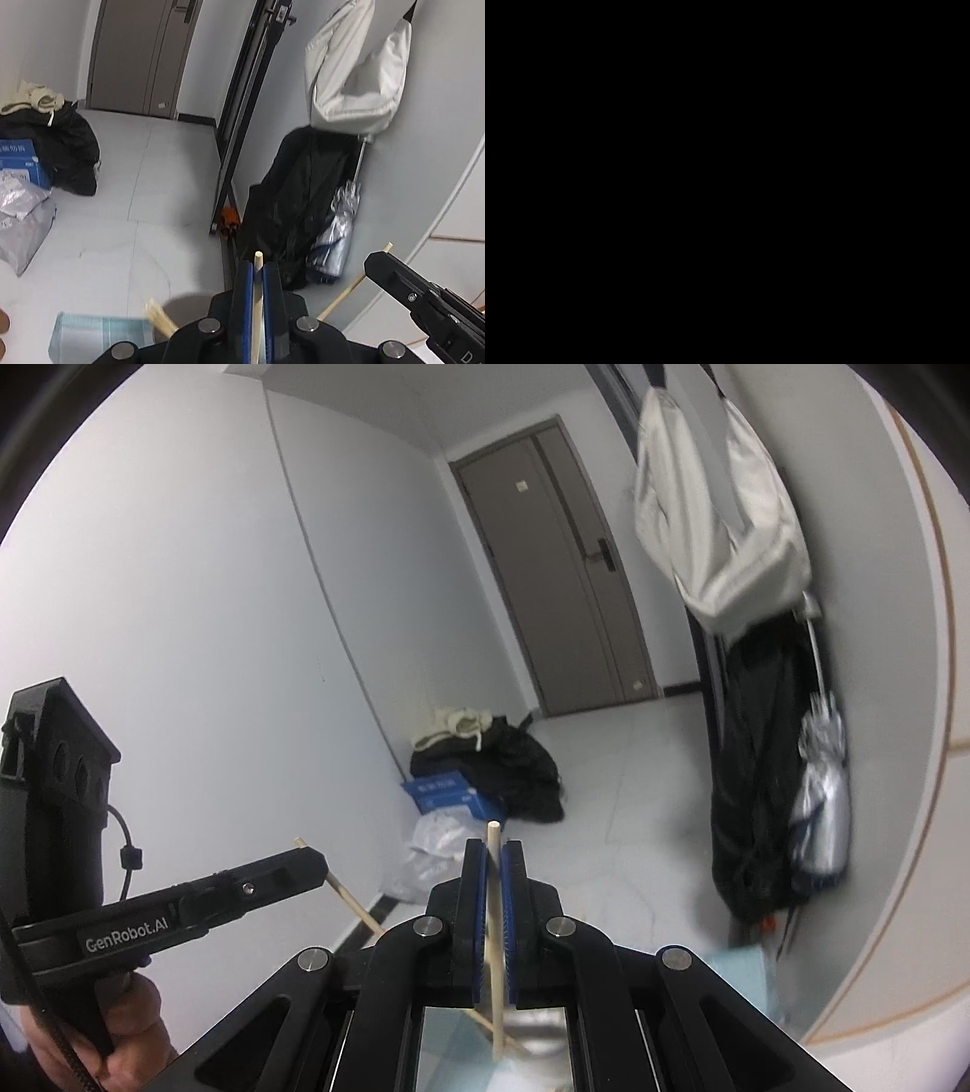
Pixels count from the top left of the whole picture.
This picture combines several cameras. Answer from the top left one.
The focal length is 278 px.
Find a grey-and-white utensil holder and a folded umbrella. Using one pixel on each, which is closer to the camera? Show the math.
Grey-and-white utensil holder: pixel (184, 304), depth ≈ 30.2 cm
Folded umbrella: pixel (337, 233), depth ≈ 53.8 cm
Compare the depths: 30.2 < 53.8
Closer to the camera: grey-and-white utensil holder
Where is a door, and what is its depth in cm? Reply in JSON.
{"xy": [162, 8], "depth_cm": 177.2}
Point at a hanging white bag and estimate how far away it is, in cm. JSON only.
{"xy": [360, 76], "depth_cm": 47.9}
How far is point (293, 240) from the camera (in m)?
0.594
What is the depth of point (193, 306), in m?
0.308
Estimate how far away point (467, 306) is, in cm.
14.6
